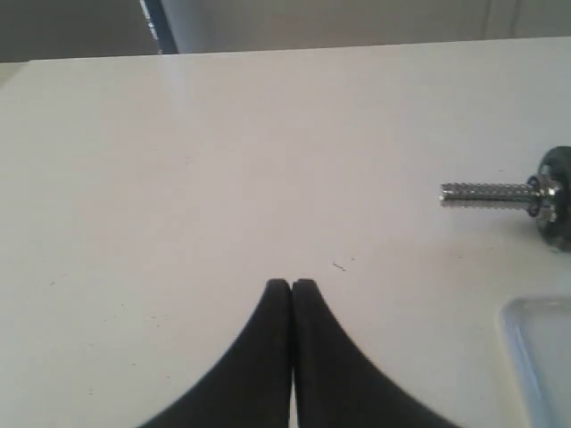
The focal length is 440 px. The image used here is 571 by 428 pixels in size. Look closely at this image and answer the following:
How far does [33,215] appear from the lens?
51.9 cm

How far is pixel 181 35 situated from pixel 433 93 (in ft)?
2.257

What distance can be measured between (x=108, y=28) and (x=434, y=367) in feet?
3.563

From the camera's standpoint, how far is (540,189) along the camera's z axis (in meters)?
0.383

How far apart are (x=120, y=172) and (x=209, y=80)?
23.7 centimetres

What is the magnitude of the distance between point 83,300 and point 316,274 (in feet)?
0.730

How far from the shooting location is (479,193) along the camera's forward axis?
39.8 centimetres

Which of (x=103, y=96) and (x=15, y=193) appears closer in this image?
(x=15, y=193)

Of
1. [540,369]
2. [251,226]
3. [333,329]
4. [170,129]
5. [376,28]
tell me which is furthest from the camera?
[376,28]

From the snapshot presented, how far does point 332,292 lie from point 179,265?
0.509 feet

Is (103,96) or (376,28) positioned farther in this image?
(376,28)

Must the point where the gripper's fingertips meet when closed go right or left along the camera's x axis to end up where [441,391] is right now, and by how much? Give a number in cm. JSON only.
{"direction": "right", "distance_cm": 11.4}

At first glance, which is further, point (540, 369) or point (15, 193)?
point (15, 193)

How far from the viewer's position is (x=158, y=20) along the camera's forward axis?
1055mm

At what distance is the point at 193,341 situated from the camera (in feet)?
1.242

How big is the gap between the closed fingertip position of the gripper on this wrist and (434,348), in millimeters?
277

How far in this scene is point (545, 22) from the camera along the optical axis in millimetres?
943

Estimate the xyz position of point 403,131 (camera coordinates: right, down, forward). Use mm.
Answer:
(152, -80, 559)

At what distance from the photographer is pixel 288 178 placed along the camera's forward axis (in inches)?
20.54

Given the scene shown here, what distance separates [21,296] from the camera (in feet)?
1.414

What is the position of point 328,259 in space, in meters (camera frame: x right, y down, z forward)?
(0.044, 0.063, 0.428)

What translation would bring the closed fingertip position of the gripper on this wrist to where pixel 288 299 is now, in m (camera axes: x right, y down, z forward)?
(-0.001, -0.007, -0.016)

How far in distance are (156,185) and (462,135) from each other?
1.243 feet

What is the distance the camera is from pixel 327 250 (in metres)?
0.436

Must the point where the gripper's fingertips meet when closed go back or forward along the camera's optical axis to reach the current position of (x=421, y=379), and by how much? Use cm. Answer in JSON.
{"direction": "forward", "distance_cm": 21.5}

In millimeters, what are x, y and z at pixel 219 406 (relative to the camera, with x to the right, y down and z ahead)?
(-9, 31, 64)

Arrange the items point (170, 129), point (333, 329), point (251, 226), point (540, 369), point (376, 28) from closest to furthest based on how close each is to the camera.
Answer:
point (333, 329)
point (540, 369)
point (251, 226)
point (170, 129)
point (376, 28)
